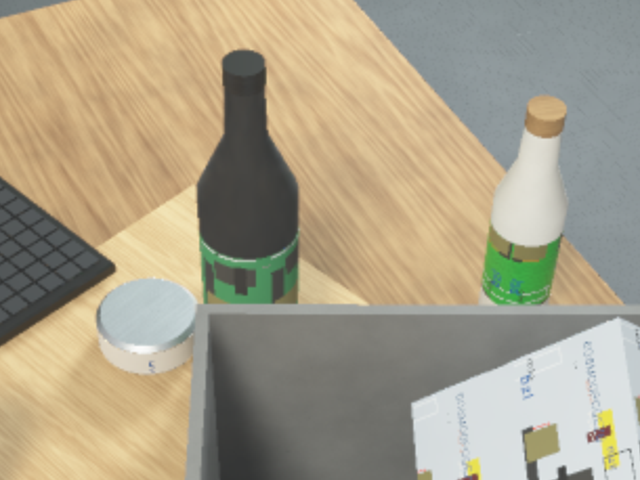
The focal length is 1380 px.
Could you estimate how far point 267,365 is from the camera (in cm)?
93.4

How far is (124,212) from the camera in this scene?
1.29 m

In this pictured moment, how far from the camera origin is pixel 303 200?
1.30 metres

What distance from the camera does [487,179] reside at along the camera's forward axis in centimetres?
133.2

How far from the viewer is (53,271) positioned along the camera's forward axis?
121.2 centimetres

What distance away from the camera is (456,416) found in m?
0.85

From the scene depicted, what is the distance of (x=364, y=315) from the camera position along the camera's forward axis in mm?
901
